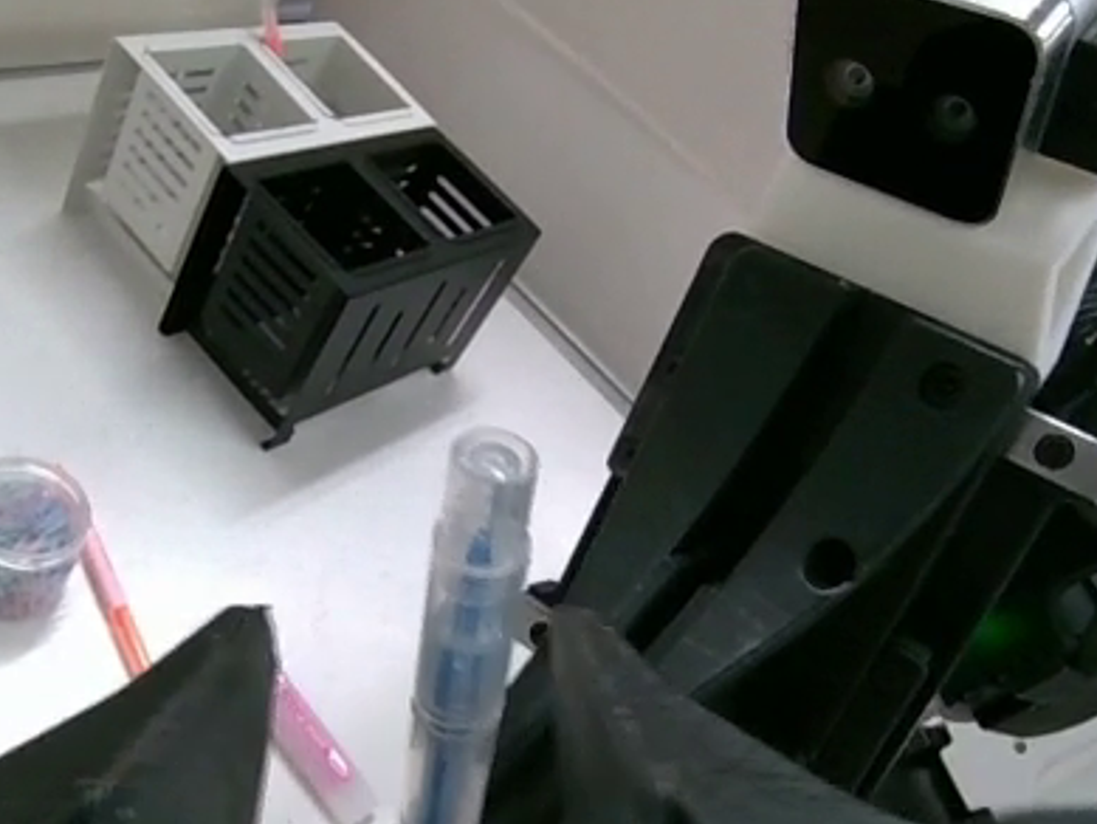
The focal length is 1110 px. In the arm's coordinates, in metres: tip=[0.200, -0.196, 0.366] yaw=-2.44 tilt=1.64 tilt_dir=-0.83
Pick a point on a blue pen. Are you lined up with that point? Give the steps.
Blue pen: at (452, 749)
Where the gripper would land if it went straight down: below the image
Error right in the image ~ -0.001 m
Error up in the image ~ -0.028 m, after correcting for the viewing angle (in raw pixels, the point is above the landing spot)
Image right, in the arm's axes = (cos(yaw), sin(yaw)) = (cos(-2.44), sin(-2.44)) = (-0.764, -0.645)
Image up, in the arm's axes = (-sin(yaw), cos(yaw)) = (0.645, -0.764)
Move = error right * image right + error up * image up = -0.001 * (-0.764, -0.645) + (-0.028) * (0.645, -0.764) = (-0.017, 0.022) m
Target = tip + move = (0.200, -0.196) + (-0.017, 0.022) = (0.183, -0.174) m
Distance to move = sqrt((-0.017)**2 + 0.022**2) = 0.028 m
Lined up (within 0.02 m)? 0.028 >= 0.02, so no
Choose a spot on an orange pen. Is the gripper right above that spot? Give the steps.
Orange pen: at (114, 613)
Where the gripper would land if it went straight down: below the image
Error right in the image ~ -0.008 m
Error up in the image ~ 0.243 m
Image right, in the arm's axes = (cos(yaw), sin(yaw)) = (cos(-2.44), sin(-2.44)) = (-0.764, -0.645)
Image up, in the arm's axes = (-sin(yaw), cos(yaw)) = (0.645, -0.764)
Move = error right * image right + error up * image up = -0.008 * (-0.764, -0.645) + 0.243 * (0.645, -0.764) = (0.163, -0.180) m
Target = tip + move = (0.200, -0.196) + (0.163, -0.180) = (0.363, -0.376) m
Distance to move = sqrt(0.163**2 + (-0.180)**2) = 0.243 m
Lined up (within 0.02 m)? 0.243 >= 0.02, so no
